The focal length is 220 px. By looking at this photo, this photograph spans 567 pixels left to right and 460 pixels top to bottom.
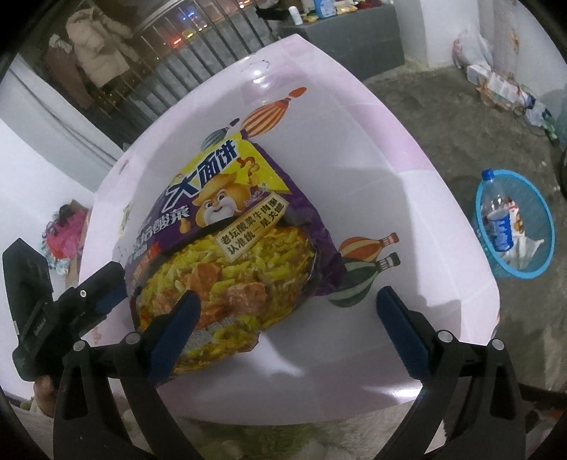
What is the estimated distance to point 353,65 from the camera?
0.787 meters

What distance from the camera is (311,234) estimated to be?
0.354 feet

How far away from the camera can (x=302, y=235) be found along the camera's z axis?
0.107 meters

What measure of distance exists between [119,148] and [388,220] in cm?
153.7

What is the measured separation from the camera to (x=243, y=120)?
0.196 m

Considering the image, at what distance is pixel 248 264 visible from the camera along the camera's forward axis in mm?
103

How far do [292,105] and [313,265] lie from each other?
0.506ft

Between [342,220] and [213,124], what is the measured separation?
0.199 metres

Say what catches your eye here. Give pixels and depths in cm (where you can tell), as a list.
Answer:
- pink table (408,198): 10.7 cm
- blue basket (542,216)

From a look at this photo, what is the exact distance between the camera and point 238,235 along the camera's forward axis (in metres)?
0.108

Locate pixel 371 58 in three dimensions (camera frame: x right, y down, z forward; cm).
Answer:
(41.2, -90.4, 77.0)

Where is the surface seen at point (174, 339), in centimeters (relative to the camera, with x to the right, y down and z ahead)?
(-4.5, 4.0, 7.0)

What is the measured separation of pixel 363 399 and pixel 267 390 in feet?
0.168

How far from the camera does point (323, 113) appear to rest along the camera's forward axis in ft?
0.524

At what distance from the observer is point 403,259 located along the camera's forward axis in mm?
98

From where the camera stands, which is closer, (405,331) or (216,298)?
(405,331)

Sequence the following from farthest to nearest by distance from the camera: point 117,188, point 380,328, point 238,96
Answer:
point 117,188
point 238,96
point 380,328

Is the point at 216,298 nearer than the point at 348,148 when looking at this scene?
Yes
